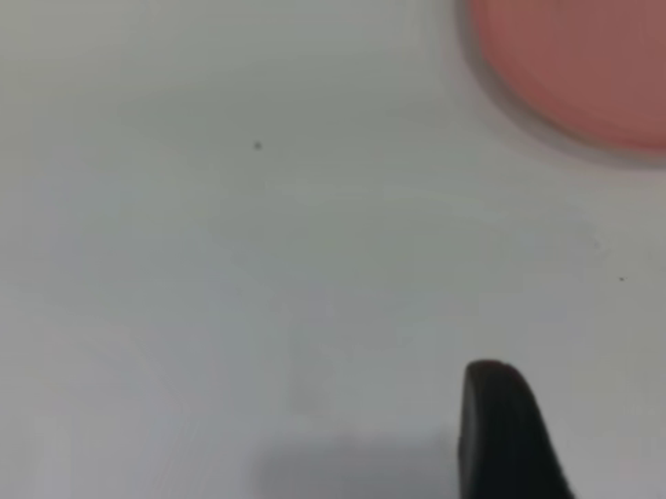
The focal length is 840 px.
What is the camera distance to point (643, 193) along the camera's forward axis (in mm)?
418

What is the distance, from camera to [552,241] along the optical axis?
41.7 cm

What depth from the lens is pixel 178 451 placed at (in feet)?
1.35

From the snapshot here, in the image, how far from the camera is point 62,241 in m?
0.45

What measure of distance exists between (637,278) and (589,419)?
72mm

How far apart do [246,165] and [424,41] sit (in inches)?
4.56

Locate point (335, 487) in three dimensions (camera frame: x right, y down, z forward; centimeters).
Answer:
(0.1, 11.2, 40.1)

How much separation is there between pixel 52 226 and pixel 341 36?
0.19m

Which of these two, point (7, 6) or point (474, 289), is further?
point (7, 6)

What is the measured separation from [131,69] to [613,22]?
25.8 cm

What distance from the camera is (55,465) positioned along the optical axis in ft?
1.37

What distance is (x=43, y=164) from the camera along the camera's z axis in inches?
17.97

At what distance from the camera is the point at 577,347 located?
40.4 centimetres

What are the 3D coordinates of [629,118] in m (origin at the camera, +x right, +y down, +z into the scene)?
(0.148, -0.066, 0.426)

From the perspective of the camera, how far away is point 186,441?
413mm

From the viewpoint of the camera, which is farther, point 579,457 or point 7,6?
point 7,6

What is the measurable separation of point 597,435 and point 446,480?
0.237ft

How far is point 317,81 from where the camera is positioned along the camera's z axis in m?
0.45

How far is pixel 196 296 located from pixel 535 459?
13.56 inches

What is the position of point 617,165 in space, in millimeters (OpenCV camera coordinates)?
(141, -42, 422)

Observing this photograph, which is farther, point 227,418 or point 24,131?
point 24,131
